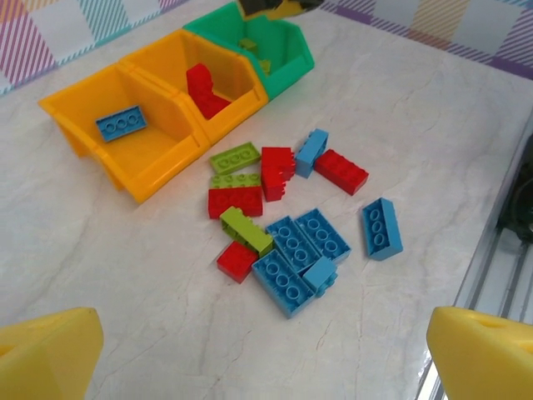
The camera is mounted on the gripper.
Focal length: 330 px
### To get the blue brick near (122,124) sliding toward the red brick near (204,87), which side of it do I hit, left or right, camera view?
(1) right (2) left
2

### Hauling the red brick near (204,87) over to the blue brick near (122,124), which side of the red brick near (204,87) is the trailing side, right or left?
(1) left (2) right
2

